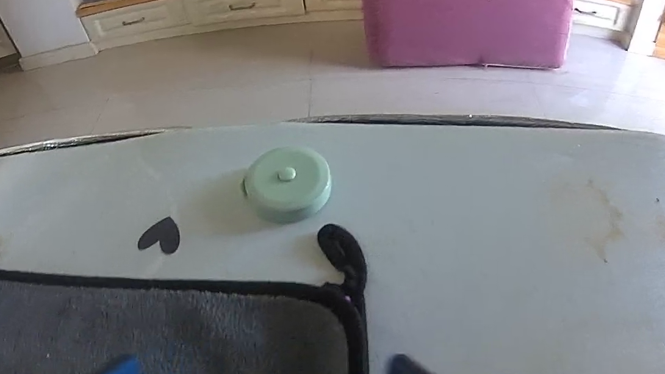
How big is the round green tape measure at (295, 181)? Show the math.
True size ≈ 5.3 cm
Edge pixels: (245, 198), (330, 170)
Size in pixels = √((330 − 245)² + (198 − 170)²) = 89 px
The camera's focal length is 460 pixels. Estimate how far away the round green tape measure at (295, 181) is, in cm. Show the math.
Distance = focal length × true size / size in pixels = 460 × 5.3 / 89 = 27.4 cm
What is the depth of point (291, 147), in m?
0.273
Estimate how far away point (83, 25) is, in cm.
175.8
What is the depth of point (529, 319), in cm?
20.3
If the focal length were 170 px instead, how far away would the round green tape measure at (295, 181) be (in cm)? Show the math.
Distance = focal length × true size / size in pixels = 170 × 5.3 / 89 = 10.1 cm
